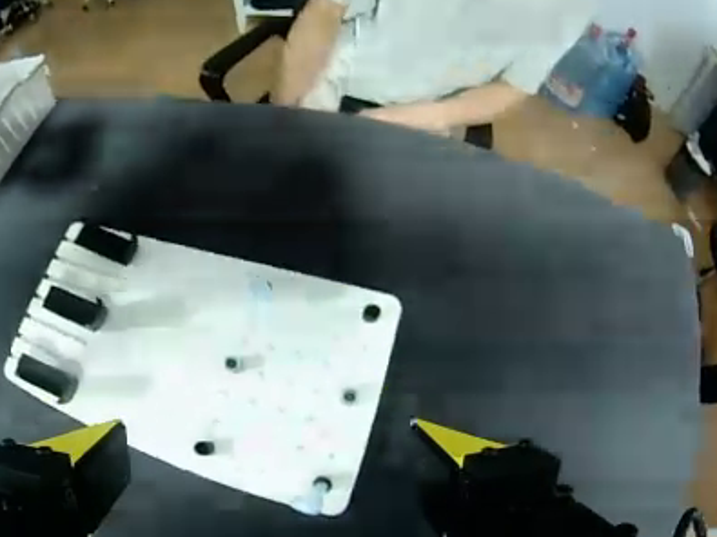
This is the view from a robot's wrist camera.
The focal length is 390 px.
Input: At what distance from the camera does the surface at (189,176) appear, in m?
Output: 0.321 m or so.
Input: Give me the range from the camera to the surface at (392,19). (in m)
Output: The depth is 0.564 m.
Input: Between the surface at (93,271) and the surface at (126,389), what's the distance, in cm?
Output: I'd say 10.7 cm.
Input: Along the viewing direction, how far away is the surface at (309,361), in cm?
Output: That's 25.2 cm.
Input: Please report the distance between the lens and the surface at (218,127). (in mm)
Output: Its depth is about 352 mm.
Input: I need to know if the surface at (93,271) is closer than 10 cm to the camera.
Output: no
